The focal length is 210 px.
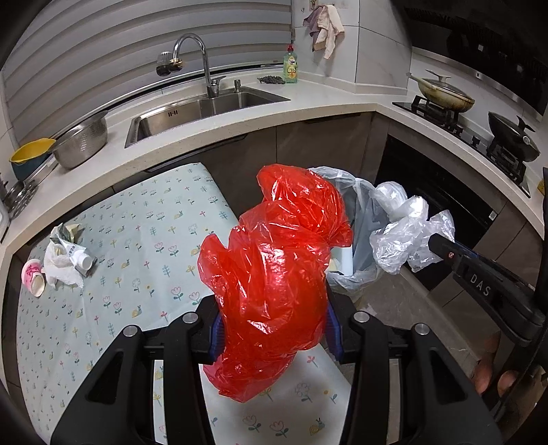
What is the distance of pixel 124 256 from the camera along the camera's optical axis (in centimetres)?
29.9

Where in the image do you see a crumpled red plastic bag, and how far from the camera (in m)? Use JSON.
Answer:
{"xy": [277, 274], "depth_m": 0.093}

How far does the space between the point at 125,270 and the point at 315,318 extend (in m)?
0.329

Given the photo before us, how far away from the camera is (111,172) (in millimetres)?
395

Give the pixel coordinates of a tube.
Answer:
(83, 261)

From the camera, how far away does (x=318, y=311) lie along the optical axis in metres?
0.093

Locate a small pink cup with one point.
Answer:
(33,281)

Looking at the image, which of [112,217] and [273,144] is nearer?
[112,217]

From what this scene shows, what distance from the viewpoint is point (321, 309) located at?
0.095 meters

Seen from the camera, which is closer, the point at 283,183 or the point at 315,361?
the point at 283,183

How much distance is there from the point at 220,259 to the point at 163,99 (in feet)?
3.370

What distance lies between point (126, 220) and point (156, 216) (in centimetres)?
8.0

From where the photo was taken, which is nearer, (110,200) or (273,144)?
(110,200)

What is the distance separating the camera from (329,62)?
2.665 ft

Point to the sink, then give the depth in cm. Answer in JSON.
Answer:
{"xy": [206, 110], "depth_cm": 85.0}

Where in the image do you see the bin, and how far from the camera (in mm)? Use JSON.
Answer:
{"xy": [360, 212], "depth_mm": 430}

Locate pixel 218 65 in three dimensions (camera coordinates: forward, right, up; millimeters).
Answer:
(846, -294, 817)

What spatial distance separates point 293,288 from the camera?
0.091 m

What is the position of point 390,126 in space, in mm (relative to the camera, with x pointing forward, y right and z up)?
(737, 497, 413)

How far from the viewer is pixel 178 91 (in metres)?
0.792

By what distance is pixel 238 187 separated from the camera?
672 millimetres

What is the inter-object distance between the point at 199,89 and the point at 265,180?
1.006 metres

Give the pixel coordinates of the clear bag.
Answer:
(404, 233)
